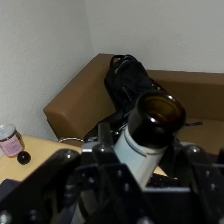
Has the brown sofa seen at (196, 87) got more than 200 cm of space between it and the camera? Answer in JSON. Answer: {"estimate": false}
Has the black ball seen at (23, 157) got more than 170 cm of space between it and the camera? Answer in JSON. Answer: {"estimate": false}
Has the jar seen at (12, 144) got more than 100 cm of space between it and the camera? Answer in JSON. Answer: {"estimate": false}
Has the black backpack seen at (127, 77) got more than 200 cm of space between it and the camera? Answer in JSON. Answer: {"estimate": false}
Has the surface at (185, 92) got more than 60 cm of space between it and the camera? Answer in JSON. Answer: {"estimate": true}
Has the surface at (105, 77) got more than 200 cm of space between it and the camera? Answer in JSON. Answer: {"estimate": false}
